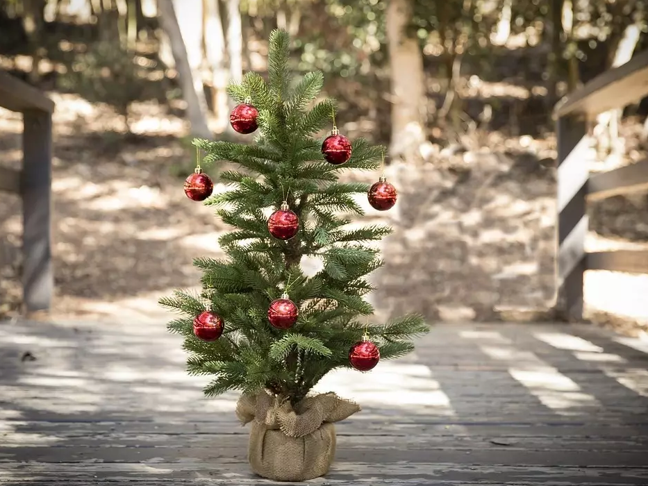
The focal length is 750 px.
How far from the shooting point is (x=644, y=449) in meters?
2.68

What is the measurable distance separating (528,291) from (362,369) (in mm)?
6251

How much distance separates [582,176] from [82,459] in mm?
4476

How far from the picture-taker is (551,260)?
9.00 m

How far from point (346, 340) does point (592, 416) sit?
130 centimetres

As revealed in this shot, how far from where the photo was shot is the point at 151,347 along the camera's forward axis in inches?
189

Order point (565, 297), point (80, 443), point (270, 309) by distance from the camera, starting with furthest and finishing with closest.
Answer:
point (565, 297), point (80, 443), point (270, 309)

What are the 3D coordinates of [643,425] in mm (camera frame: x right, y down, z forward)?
(1272, 726, 2985)

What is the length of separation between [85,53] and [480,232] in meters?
10.4

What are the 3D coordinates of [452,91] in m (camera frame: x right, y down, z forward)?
(2.06, -2.42, 11.98)

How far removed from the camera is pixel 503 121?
13108 millimetres

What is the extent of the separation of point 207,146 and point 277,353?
0.70 meters

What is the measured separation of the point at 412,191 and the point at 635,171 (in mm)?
5401

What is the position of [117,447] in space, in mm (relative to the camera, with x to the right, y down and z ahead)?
(-738, 732, 2659)

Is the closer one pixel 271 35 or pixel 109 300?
pixel 271 35

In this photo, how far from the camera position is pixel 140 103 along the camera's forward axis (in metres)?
14.5

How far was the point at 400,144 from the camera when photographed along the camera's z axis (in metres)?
10.9

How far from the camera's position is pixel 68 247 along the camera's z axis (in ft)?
29.3

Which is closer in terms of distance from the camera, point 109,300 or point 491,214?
point 109,300

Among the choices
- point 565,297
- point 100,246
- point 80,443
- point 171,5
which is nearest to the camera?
point 80,443

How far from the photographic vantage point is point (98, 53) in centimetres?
1313

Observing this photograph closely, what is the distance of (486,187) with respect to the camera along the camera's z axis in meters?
10.4
